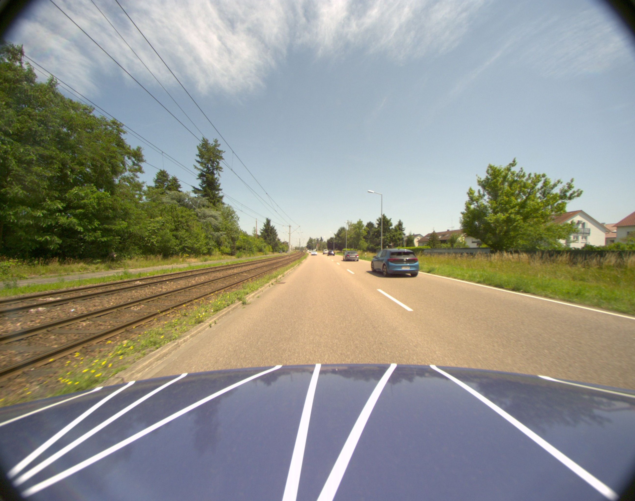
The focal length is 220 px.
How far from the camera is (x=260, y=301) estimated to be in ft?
24.7

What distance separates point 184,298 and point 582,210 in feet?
225

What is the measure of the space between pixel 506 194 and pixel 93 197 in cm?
3639

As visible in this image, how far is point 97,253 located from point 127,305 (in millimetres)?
15621

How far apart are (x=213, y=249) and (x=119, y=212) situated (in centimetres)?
1615

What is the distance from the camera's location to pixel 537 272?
10.9 meters

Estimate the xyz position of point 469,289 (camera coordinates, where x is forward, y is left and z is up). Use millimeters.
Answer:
(8826, -5948, -1443)

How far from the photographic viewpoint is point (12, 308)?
20.9 feet

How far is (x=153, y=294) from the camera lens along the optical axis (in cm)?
829

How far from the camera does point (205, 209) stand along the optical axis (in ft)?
142

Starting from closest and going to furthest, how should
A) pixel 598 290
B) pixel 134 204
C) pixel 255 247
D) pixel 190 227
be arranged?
1. pixel 598 290
2. pixel 134 204
3. pixel 190 227
4. pixel 255 247

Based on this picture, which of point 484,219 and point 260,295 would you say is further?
point 484,219

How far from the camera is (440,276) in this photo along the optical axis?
12557mm

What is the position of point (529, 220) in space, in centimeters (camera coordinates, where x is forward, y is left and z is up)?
(2496, -2356, 370)

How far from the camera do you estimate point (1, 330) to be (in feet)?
15.5

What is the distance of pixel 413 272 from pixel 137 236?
2415 cm

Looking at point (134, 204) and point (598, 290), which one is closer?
point (598, 290)

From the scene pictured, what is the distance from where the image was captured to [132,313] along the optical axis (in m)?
6.09

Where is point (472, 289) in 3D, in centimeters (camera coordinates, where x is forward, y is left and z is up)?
(881, -608, -142)

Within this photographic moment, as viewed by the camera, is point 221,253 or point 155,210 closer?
point 155,210

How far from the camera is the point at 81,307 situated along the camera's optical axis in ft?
21.4

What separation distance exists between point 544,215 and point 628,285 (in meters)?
17.1

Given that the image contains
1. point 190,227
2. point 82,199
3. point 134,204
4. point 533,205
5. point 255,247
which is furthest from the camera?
point 255,247
